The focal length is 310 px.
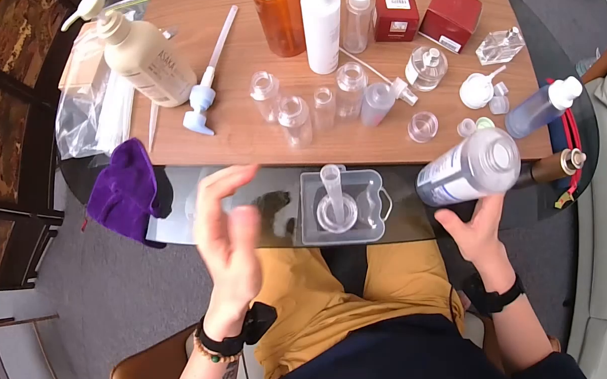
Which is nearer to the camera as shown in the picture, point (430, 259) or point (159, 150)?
point (159, 150)

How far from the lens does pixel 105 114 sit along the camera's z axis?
438mm

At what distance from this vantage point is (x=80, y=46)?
0.417 m

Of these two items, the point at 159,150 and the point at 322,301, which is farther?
the point at 322,301

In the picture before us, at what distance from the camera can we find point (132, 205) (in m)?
0.436

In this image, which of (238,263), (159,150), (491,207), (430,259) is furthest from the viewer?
(430,259)

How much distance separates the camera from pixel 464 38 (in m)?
0.390

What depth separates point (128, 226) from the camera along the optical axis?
43.7 cm

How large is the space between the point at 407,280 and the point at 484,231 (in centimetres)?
30.1

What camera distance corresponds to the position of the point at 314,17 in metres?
0.308

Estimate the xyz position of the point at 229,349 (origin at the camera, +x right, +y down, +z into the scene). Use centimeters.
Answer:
(-8.7, 19.7, 33.0)

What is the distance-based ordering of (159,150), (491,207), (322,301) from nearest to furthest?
(491,207) → (159,150) → (322,301)

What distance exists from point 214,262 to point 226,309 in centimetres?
6.3

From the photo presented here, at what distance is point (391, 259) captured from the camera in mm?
653

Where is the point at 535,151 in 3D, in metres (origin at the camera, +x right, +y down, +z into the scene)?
(0.379, -0.051, 0.395)

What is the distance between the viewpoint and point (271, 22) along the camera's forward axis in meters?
0.382

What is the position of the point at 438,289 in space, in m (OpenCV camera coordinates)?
(0.272, 0.210, 0.562)

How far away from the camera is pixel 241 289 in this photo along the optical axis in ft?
0.941

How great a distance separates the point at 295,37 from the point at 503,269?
17.60 inches

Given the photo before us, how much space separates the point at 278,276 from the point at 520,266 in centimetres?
101.6

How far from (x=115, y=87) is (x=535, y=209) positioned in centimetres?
137.2

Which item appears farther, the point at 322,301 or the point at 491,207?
the point at 322,301

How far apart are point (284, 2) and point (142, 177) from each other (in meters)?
0.324
